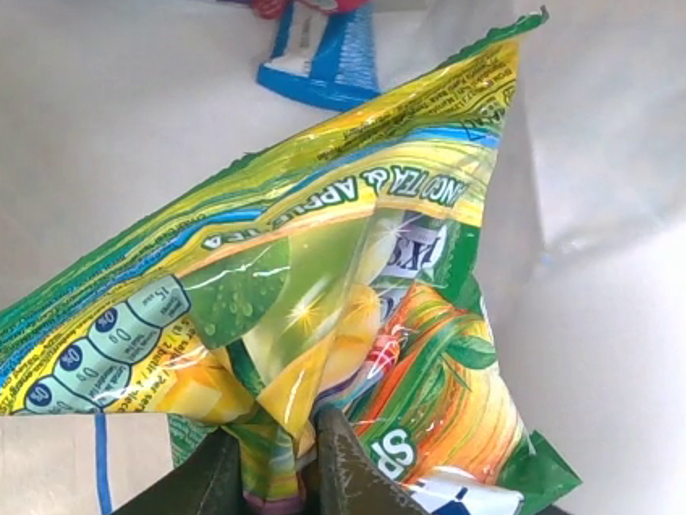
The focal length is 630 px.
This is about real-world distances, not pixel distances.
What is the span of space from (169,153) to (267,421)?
23.5cm

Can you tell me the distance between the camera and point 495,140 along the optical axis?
132 mm

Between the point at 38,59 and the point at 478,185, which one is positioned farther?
the point at 38,59

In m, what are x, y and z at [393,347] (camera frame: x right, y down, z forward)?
(0.012, 0.022, 0.153)

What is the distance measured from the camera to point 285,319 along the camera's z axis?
107 mm

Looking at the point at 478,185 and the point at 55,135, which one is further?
the point at 55,135

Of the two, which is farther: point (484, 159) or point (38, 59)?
point (38, 59)

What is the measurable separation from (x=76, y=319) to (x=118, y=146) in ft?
0.742

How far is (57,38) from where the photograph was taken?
298 millimetres

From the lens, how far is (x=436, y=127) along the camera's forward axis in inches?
4.98

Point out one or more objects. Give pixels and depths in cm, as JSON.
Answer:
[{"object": "green-and-yellow snack packet", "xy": [282, 293], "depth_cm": 10.7}]

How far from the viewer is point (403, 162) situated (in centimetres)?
12.0

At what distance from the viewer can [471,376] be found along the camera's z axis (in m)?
0.170

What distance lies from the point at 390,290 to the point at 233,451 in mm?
52

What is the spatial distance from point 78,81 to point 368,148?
230mm

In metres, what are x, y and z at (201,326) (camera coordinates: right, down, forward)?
(-0.024, 0.012, 0.104)

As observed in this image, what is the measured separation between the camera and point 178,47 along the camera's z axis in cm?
32.0

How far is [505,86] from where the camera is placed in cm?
13.3
